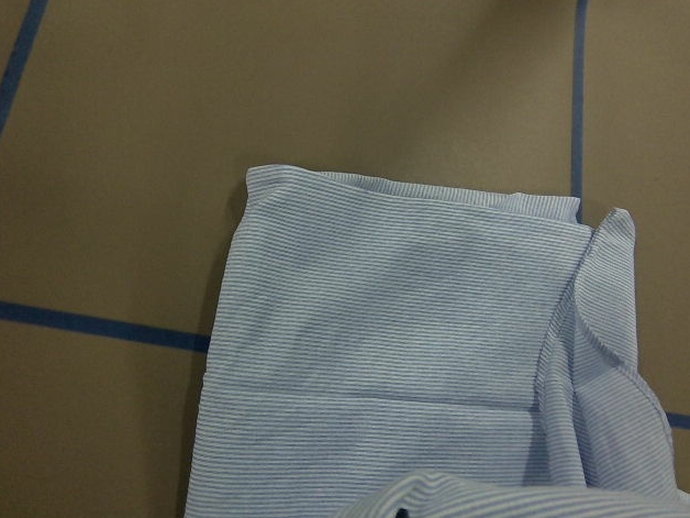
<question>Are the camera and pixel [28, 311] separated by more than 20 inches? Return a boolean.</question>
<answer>false</answer>
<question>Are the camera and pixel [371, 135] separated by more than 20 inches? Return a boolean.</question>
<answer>false</answer>
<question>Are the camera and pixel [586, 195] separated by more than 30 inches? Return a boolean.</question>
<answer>false</answer>
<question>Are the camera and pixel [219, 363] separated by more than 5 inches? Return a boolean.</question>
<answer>true</answer>
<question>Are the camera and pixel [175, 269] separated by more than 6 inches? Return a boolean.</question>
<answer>true</answer>
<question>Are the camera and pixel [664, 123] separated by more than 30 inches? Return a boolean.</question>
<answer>false</answer>
